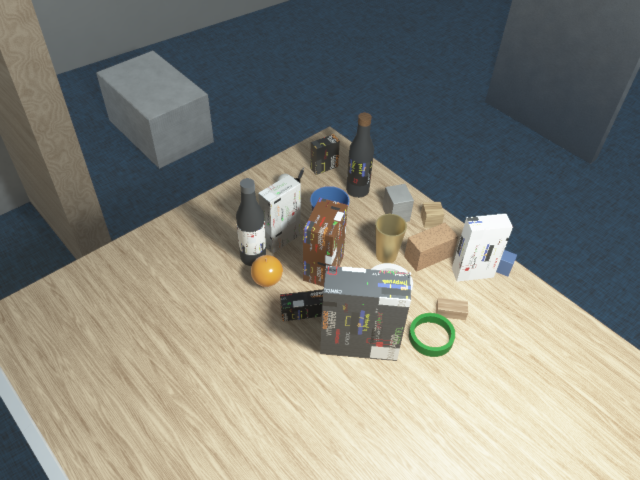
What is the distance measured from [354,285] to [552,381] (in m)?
0.465

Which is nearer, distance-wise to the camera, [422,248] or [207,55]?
[422,248]

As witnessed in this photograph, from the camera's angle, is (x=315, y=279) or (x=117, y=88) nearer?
(x=315, y=279)

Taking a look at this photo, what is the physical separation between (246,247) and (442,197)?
175.1 centimetres

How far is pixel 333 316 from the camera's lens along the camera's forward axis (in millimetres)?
1167

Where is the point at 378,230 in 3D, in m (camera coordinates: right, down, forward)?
(0.128, -0.021, 1.363)

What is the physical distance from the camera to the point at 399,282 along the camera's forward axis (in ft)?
3.725

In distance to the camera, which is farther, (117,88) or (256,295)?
(117,88)

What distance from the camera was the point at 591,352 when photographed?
1292 mm

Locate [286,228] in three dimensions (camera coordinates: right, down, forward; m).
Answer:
(-0.077, -0.026, 1.428)

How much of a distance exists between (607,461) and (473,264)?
461 millimetres

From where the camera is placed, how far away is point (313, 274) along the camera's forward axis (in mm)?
1367

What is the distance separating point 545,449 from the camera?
3.767 feet

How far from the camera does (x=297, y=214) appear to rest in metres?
1.427

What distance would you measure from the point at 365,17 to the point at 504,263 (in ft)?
10.051

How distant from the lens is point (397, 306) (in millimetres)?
1127

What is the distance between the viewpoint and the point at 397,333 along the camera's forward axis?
3.906 ft
